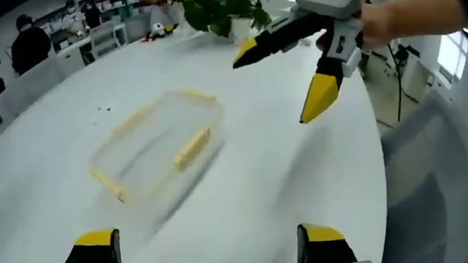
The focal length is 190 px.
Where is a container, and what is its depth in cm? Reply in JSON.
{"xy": [152, 159], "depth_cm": 28.1}
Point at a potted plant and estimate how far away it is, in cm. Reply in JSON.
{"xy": [226, 10], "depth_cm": 57.3}
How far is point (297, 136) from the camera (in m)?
0.292
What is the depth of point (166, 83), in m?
0.467
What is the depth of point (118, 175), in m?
0.262
